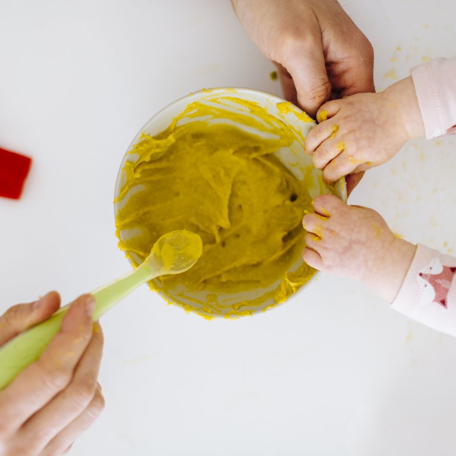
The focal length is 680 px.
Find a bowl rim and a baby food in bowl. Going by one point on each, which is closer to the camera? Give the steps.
Bowl rim: at (215, 92), depth ≈ 43.3 cm
Baby food in bowl: at (222, 198), depth ≈ 48.0 cm
Depths: 43.3 < 48.0
Closer to the camera: bowl rim
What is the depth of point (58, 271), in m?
0.485
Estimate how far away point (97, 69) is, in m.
0.486
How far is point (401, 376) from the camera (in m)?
0.506
